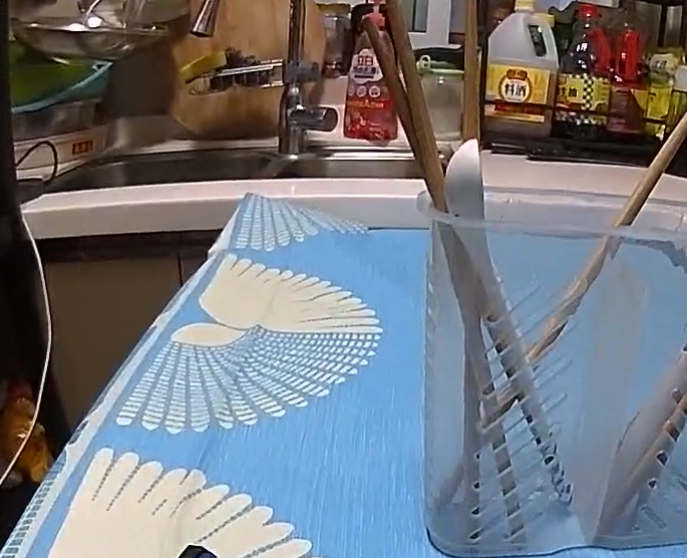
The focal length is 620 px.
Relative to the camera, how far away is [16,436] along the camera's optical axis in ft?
2.473

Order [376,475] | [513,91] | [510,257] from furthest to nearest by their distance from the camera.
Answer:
1. [513,91]
2. [376,475]
3. [510,257]

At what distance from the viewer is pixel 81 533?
9.90 inches

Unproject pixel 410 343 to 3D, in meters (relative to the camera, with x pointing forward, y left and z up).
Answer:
(0.441, -0.048, -0.046)

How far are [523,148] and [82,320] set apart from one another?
0.744m

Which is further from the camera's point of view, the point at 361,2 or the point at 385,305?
the point at 361,2

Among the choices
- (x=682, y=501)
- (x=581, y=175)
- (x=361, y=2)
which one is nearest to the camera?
(x=682, y=501)

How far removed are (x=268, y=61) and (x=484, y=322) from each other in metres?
0.935

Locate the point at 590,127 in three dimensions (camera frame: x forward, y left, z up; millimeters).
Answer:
(1018, -425, 281)

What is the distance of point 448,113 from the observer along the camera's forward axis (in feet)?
3.792

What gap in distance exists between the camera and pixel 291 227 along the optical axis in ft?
2.072

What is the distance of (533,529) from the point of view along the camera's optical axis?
0.796ft

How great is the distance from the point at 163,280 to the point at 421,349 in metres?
0.415

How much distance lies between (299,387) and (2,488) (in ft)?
2.007

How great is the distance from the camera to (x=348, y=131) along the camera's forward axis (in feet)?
3.782

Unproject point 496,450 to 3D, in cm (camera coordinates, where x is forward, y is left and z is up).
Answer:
(23.3, -6.0, -6.8)

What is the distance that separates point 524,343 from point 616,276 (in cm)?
4.2

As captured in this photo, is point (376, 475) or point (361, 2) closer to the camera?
point (376, 475)

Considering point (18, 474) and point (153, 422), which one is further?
point (18, 474)

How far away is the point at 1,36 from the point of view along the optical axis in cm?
61.1

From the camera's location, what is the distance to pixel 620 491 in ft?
0.766

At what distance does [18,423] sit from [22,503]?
0.353 feet

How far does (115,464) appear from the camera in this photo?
0.978 ft
